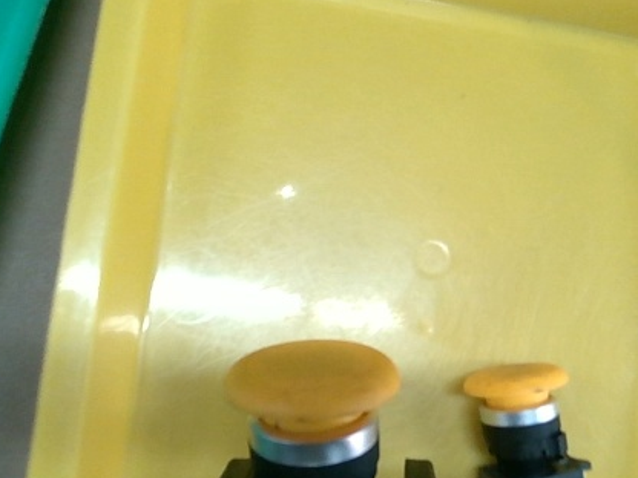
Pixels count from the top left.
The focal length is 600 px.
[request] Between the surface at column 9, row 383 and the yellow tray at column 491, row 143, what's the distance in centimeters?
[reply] 21.0 centimetres
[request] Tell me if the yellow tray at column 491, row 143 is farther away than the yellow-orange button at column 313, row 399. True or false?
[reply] true
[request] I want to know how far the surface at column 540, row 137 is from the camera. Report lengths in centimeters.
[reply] 25.7 centimetres
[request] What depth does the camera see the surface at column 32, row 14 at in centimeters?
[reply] 21.9 centimetres
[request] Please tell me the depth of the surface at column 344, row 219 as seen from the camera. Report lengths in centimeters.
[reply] 24.1 centimetres
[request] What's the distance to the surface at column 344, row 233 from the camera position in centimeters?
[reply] 24.0 centimetres
